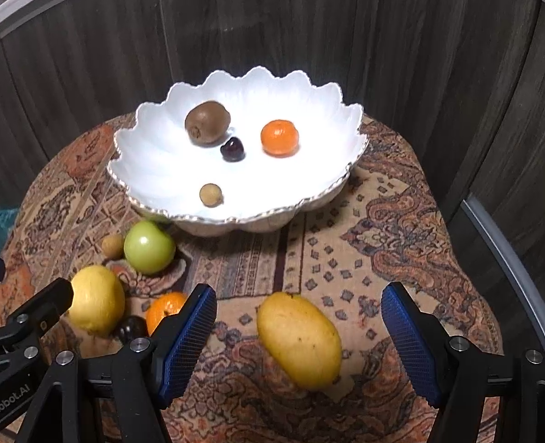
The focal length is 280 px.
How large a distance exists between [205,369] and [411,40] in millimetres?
555

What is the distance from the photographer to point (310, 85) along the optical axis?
1.149ft

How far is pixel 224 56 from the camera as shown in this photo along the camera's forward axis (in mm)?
503

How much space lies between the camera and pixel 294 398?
0.176 metres

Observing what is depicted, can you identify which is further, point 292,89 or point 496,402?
point 292,89

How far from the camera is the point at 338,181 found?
21.7 centimetres

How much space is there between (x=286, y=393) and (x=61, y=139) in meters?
0.724

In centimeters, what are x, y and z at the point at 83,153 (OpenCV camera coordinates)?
(-31.4, -10.7, 38.1)

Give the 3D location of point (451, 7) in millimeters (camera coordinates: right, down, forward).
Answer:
(251, -310, 258)

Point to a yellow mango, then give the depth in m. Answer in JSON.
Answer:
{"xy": [300, 341], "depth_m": 0.175}

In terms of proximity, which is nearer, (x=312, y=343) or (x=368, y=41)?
(x=312, y=343)

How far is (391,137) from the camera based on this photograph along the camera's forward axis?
368 mm

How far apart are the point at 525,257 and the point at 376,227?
0.761ft

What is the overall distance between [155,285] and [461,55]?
0.476 meters

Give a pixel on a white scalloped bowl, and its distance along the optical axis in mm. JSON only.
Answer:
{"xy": [147, 166], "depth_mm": 310}

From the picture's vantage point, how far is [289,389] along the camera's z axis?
181mm

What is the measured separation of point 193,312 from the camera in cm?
9.3

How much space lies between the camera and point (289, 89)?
0.364 m

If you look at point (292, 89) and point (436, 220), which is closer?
point (436, 220)
